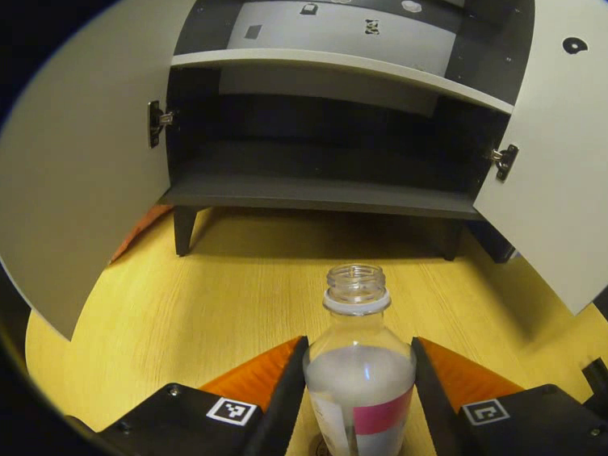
What depth would a depth sensor at the camera report for pixel (528, 100)? Use mm. Leave out the unit.
194

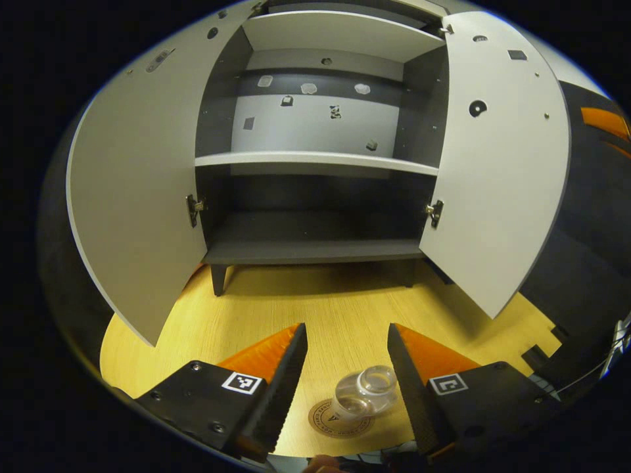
What depth would a depth sensor at the camera report for the cabinet at (317, 246)? Use mm. Leave out the unit.
389

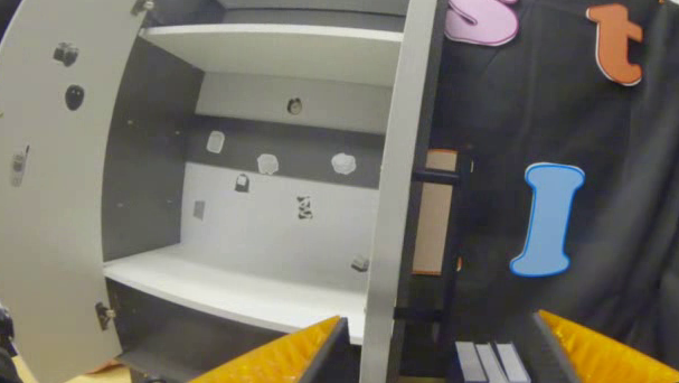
What depth would a depth sensor at the camera report for pixel (341, 140)? Use mm. Leave out the unit.
745

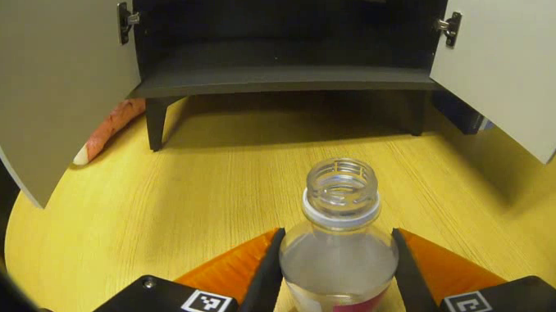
What depth would a depth sensor at the camera report for the cabinet at (289, 72)? Use mm. Leave out the unit.
332

